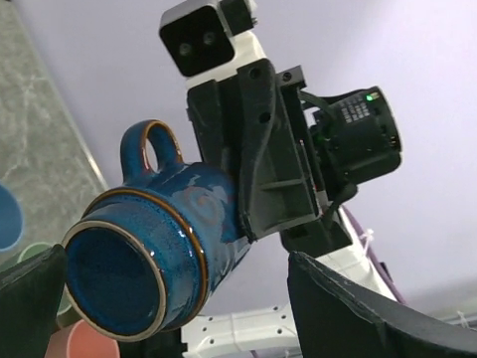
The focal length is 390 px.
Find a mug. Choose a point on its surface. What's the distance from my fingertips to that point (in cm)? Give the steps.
Where the fingertips would meet: pixel (174, 257), depth ≈ 14.9 cm
Mug: pixel (162, 239), depth ≈ 12.9 cm
Ahead = object depth - fingertip depth = 12.9 - 14.9 = -2.0 cm
Right of the fingertips ≈ -0.3 cm
Down from the fingertips ≈ -0.9 cm
Straight-line distance = sqrt(ahead^2 + right^2 + down^2) = sqrt((-2.0)^2 + (-0.3)^2 + (-0.9)^2) = 2.2 cm
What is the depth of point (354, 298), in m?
0.095
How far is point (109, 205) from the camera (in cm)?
14.2
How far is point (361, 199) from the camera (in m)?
0.786
